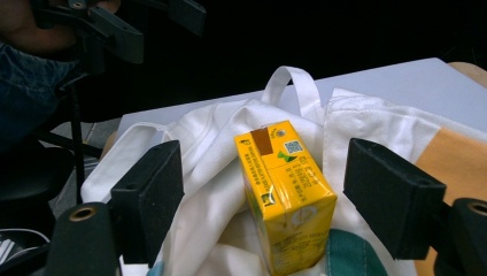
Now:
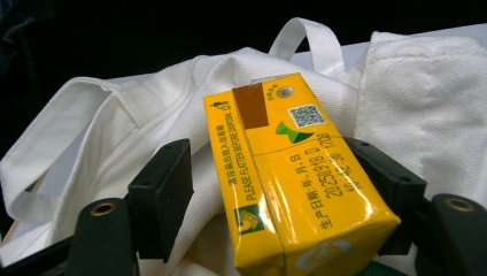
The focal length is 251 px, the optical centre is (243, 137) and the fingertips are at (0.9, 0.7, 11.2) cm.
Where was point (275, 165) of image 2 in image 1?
[278, 173]
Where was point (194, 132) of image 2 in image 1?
[222, 156]
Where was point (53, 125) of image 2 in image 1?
[120, 156]
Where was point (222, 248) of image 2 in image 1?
[241, 237]
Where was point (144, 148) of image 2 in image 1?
[186, 168]
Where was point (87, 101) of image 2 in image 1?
[143, 137]
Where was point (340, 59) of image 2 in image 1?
[317, 97]
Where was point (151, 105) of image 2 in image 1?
[186, 138]
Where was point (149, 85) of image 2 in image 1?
[183, 123]
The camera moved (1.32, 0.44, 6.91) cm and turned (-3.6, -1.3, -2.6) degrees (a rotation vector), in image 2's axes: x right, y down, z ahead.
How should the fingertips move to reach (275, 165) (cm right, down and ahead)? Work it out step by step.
Same point in image 1: (278, 173)
Lens distortion: small
Corrected for the turn = (278, 173) rotated by (3.6, 1.3, 2.6) degrees = (282, 159)
Disparity in x = 282 - 275 = 7 px, too small to triangulate
Estimated depth ≈ 7.0 cm
Right of the camera = (x - centre x) · depth / focal length = (275 - 243) · 7.0 / 251 = 0.9 cm
Down from the camera = (y - centre y) · depth / focal length = (165 - 137) · 7.0 / 251 = 0.8 cm
Offset = (right, down, depth) - fingertips = (0.9, 0.8, 7.0) - (0.9, 0.7, 11.2) = (0.0, 0.1, -4.2) cm
Would the fingertips close on that exact spot? maybe
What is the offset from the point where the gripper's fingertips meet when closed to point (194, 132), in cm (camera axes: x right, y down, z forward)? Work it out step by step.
Same point in image 1: (222, 156)
Lens distortion: small
Corrected for the turn = (222, 156) rotated by (3.6, 1.3, 2.6) degrees = (227, 139)
Disparity in x = 227 - 194 = 33 px
Pixels from centre = 227 - 243 = -16 px
Depth = (focal length · move right - pixels from centre · move ahead) / disparity = (251 · 1.32 - (-16) · 6.91) / 33 = (331.32 - (-110.56)) / 33 = 441.88 / 33 = 13.4 cm
Right of the camera = (x - centre x) · depth / focal length = (194 - 243) · 13.4 / 251 = -2.6 cm
Down from the camera = (y - centre y) · depth / focal length = (132 - 137) · 13.4 / 251 = -0.3 cm
Offset = (right, down, depth) - fingertips = (-2.6, -0.3, 13.4) - (0.9, 0.7, 11.2) = (-3.5, -1.0, 2.2) cm
Would the fingertips close on that exact spot? no
